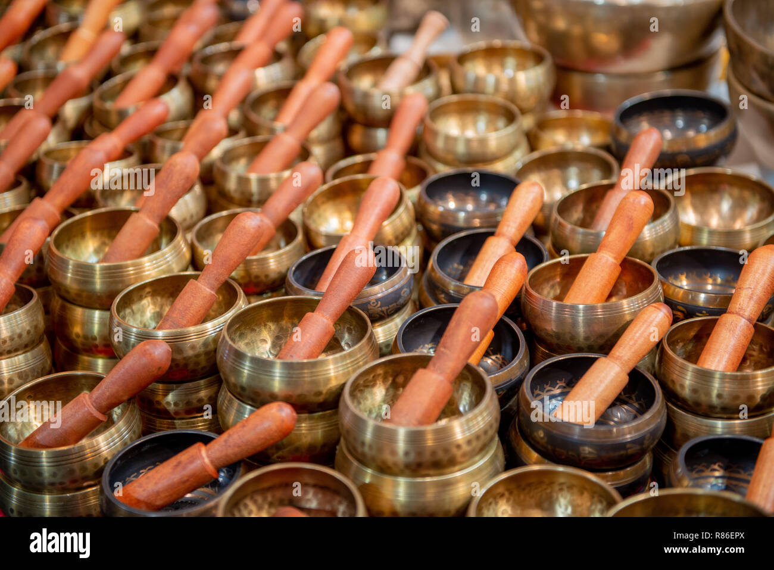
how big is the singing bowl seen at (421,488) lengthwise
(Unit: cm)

Roughly 10 cm.

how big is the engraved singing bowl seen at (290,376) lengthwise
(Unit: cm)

Roughly 10 cm.

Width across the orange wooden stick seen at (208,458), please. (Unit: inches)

Roughly 1 in.

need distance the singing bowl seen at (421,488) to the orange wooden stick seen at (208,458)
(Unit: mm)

Roughly 131 mm.

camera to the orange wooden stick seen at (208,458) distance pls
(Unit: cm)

Roughly 80 cm.

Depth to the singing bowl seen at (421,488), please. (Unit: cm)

Roughly 78 cm.

